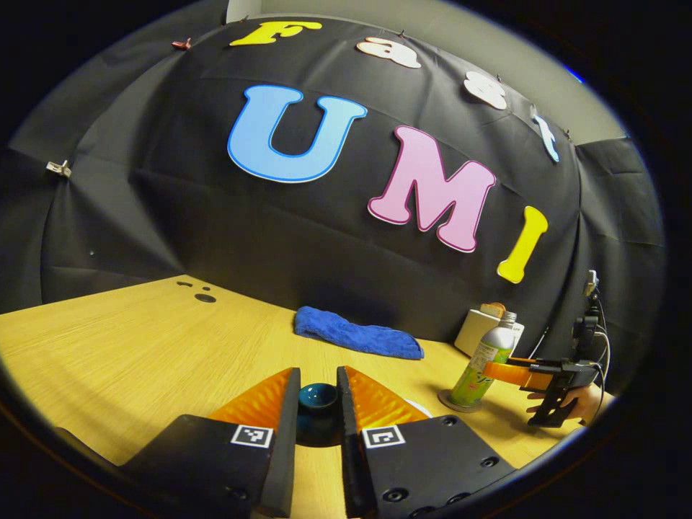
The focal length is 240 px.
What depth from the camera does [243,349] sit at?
340 millimetres

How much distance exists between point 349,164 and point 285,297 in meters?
0.480

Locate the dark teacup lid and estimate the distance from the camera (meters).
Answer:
(318,398), 0.104 meters

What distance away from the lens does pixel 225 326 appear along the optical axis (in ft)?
1.352

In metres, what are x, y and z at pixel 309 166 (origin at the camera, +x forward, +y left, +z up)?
(0.581, 0.093, 0.285)

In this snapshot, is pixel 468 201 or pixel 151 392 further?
pixel 468 201

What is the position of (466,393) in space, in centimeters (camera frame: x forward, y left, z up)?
(29.3, -21.2, -25.3)

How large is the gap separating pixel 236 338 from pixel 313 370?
0.156 m

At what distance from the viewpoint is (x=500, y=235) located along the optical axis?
0.715 metres

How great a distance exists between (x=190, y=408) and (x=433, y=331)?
0.777 m

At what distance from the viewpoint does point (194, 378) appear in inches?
7.91

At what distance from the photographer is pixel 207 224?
23.05 inches

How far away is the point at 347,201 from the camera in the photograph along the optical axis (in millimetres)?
627

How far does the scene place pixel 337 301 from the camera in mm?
692

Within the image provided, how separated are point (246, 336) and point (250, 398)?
0.362 m

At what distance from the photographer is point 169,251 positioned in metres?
0.586

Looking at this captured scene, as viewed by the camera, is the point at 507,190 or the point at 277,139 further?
the point at 507,190

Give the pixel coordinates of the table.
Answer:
(132, 346)

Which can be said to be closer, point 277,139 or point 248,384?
point 248,384
